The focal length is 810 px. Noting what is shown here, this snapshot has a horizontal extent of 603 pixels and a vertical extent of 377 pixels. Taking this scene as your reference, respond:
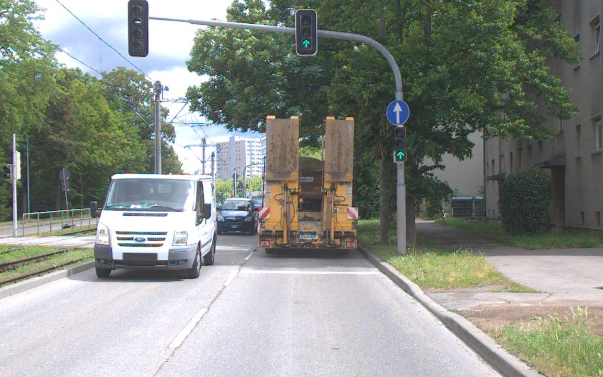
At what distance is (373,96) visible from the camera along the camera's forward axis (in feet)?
69.0

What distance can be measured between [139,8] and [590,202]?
1442 cm

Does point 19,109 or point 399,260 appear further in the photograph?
point 19,109

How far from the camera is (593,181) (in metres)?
24.4

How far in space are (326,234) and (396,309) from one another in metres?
9.14

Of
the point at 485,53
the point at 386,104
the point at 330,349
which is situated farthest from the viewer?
the point at 386,104

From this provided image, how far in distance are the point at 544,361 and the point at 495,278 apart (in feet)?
27.0

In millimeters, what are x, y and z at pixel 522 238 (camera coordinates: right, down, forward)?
(6434, 1395, 23579)

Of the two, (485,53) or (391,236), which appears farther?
(391,236)

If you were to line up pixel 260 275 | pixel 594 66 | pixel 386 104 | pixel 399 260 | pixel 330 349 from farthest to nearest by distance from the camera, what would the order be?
1. pixel 594 66
2. pixel 386 104
3. pixel 399 260
4. pixel 260 275
5. pixel 330 349

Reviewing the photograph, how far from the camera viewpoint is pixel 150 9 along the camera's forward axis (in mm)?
19877

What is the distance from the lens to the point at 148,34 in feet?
65.6

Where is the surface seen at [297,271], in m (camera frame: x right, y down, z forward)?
(-0.08, 1.68, 17.35)

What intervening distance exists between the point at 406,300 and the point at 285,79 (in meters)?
15.8

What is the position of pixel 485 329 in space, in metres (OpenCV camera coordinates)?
(2.03, 1.49, 8.96)

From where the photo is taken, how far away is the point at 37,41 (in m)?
48.6

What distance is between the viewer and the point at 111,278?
15.6 meters

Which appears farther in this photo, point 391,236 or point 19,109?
point 19,109

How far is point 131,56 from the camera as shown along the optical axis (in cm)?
2010

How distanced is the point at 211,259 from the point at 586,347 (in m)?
12.9

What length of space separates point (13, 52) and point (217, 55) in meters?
25.8

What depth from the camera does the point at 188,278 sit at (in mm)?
15530

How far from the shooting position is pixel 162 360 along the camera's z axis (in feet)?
25.5
